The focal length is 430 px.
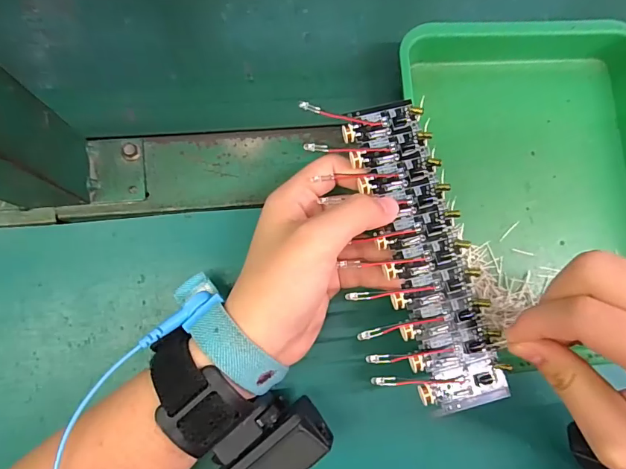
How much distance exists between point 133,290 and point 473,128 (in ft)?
0.78

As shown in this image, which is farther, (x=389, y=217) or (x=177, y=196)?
(x=177, y=196)

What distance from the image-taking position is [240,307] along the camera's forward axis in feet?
0.66

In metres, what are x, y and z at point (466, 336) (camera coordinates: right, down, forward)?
(0.077, 0.051, 0.217)

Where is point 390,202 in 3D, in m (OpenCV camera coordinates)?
(0.039, -0.016, 0.219)

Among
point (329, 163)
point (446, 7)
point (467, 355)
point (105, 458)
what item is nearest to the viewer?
point (105, 458)

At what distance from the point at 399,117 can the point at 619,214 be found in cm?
17.1

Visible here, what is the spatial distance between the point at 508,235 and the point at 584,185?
0.07m

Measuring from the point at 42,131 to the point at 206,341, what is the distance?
12.7 cm

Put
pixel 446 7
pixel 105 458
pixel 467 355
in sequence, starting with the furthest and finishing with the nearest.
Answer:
pixel 446 7 > pixel 467 355 > pixel 105 458

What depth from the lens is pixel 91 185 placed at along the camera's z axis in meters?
0.26

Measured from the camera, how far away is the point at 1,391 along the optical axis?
246 millimetres

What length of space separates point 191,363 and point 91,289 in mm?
99

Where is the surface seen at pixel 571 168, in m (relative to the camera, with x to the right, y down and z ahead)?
(0.172, -0.044, 0.287)

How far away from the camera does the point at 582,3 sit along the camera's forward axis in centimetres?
48.7

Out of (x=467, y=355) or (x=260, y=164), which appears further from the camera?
(x=260, y=164)

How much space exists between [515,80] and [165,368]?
10.98 inches

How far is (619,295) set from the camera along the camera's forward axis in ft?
0.55

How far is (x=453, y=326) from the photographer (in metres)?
0.22

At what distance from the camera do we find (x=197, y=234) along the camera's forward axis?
0.864 feet

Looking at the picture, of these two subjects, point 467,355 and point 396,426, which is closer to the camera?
point 467,355

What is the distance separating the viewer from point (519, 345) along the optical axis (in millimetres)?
195

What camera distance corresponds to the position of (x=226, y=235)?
265 millimetres
